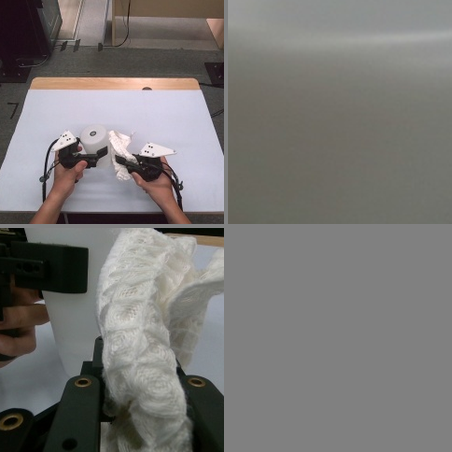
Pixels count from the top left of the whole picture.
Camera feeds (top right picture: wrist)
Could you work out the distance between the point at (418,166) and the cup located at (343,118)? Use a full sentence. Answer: In the real scene, the point at (418,166) and the cup located at (343,118) are separated by 15 millimetres, point to point.
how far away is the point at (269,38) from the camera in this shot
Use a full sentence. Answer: The estimated depth of the point at (269,38) from the camera is 43 millimetres.
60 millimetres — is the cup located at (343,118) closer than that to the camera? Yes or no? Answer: Yes
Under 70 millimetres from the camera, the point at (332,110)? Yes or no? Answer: Yes
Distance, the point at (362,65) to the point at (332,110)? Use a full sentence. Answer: The distance of the point at (362,65) from the point at (332,110) is about 7 millimetres.
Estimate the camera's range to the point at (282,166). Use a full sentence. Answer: From where the picture was taken, the point at (282,166) is about 51 millimetres away.
